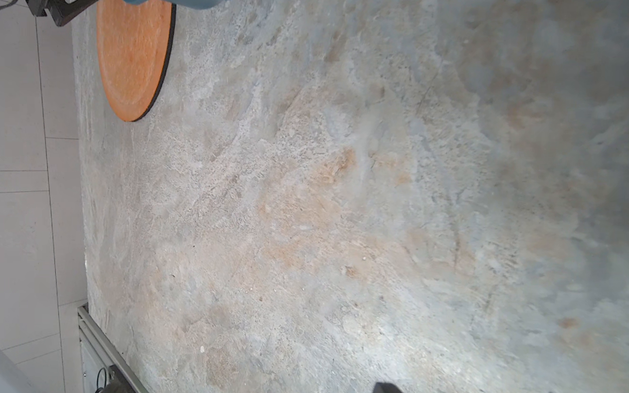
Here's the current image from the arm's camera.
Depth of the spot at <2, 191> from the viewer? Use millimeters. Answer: ~499 mm.
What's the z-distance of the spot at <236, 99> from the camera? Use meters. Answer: ~0.255 m.
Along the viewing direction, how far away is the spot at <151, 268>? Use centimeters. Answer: ~37.6 cm.
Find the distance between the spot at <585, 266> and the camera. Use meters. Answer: ~0.144 m.
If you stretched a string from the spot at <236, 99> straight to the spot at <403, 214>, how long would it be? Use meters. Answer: ~0.156 m.
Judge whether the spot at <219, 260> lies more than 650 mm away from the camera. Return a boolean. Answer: False
